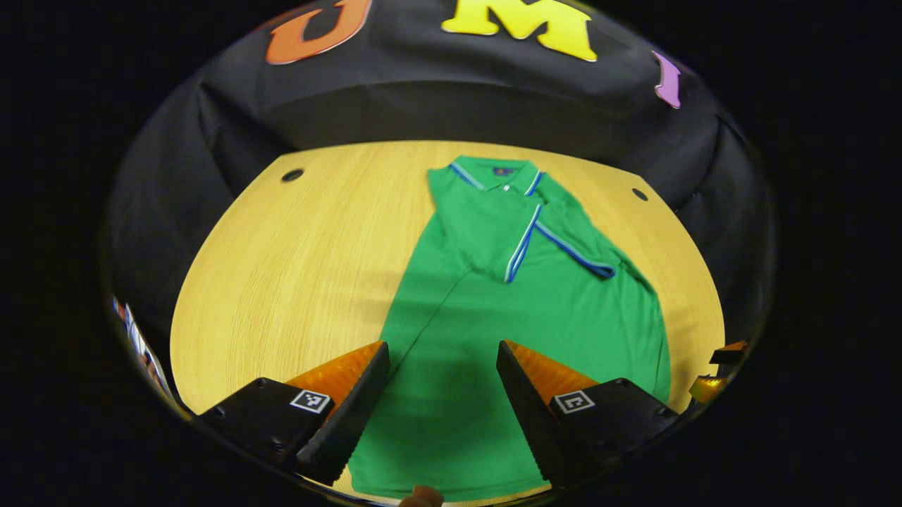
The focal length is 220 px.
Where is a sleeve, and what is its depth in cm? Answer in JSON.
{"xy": [487, 217], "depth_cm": 30.2}
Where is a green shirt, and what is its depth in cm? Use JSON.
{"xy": [518, 277], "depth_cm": 23.6}
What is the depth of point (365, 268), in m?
0.238
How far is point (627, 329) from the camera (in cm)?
19.0
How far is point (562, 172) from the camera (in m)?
0.399
